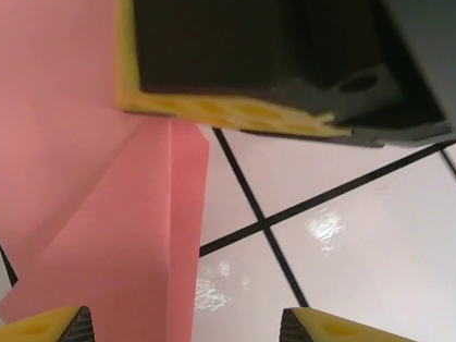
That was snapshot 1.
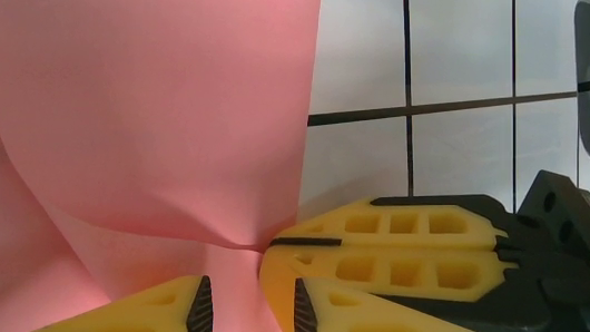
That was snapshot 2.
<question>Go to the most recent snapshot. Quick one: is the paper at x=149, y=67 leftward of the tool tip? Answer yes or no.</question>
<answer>Yes.</answer>
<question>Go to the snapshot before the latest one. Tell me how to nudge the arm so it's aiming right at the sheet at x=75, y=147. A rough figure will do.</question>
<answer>5 cm to the left and 0 cm up.</answer>
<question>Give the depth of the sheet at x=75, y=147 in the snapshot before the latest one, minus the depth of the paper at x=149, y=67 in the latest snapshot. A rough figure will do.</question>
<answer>7 cm.</answer>
